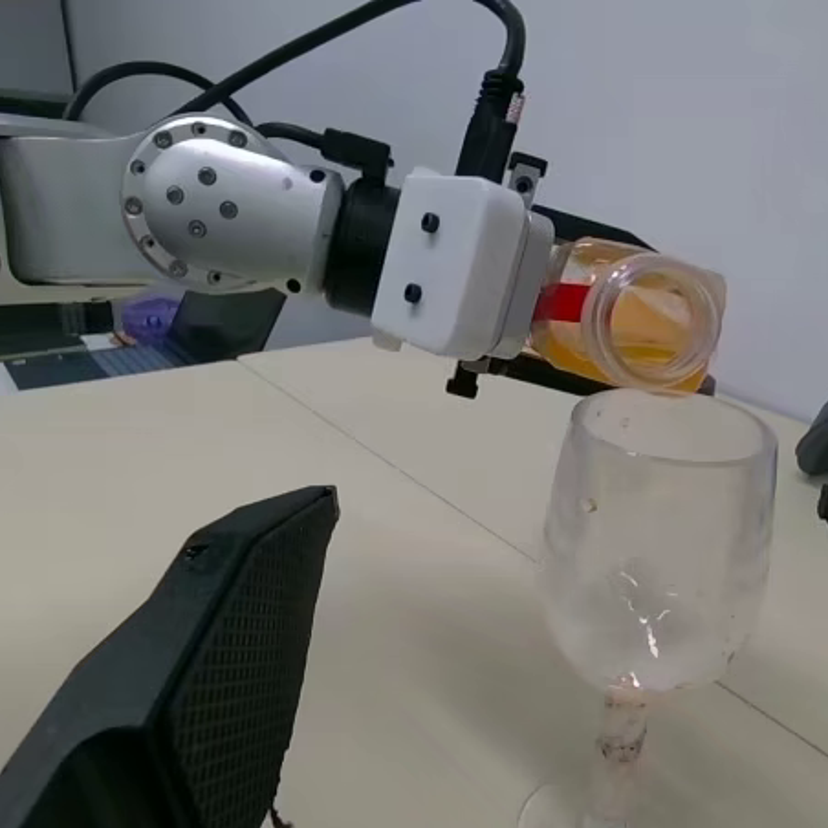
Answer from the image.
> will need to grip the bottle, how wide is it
5.3 cm
